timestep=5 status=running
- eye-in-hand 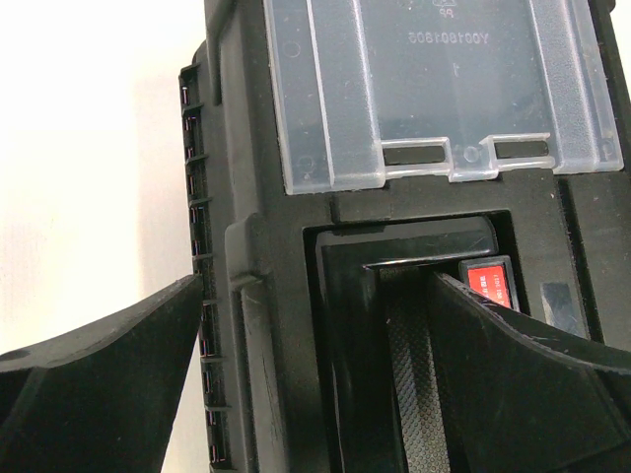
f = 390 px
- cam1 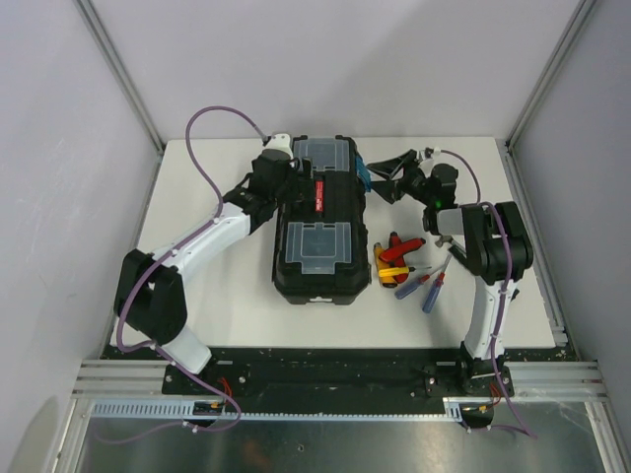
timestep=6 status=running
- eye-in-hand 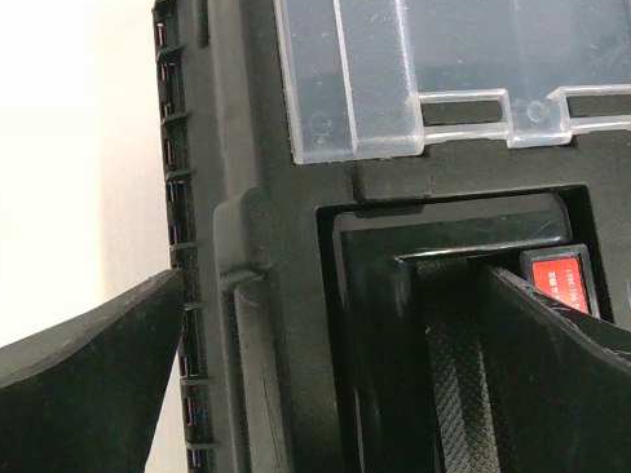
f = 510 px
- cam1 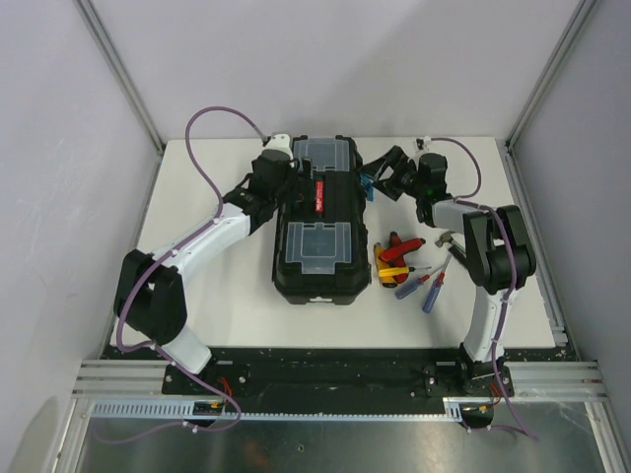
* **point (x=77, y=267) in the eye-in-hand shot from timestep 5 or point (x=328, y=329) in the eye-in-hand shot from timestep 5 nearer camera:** point (x=328, y=329) in the eye-in-hand shot from timestep 5
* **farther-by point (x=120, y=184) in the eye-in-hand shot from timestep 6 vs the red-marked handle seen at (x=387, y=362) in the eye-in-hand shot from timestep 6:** 18cm
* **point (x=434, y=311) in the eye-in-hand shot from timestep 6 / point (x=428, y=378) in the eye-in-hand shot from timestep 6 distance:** 2cm
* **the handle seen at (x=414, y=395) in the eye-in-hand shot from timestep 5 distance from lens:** 13cm
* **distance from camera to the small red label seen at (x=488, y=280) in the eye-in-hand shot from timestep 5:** 14cm
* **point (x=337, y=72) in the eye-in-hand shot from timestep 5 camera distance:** 14cm
